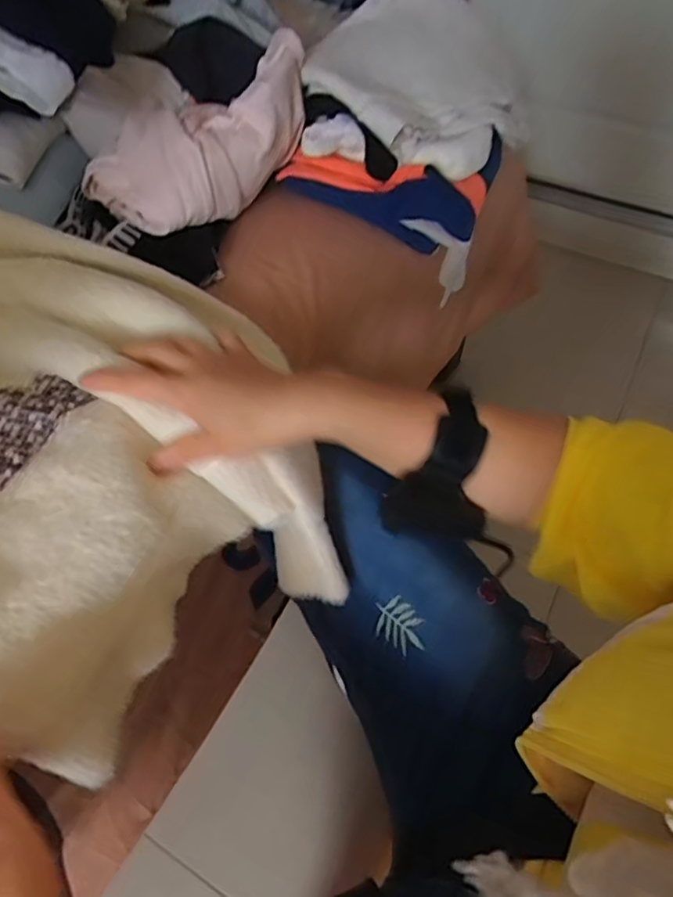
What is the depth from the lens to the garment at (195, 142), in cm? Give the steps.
Opposite edges: (82, 190), (303, 62)
Real size parallel to the image plane ~ 24.7 cm
Size in the image = sqrt((303 - 82)**2 + (190 - 62)**2) = 255 px
Focal length ~ 590 px
Distance from the camera = focal length * real size / size in the image = 590 * 24.7 / 255 = 57.1 cm
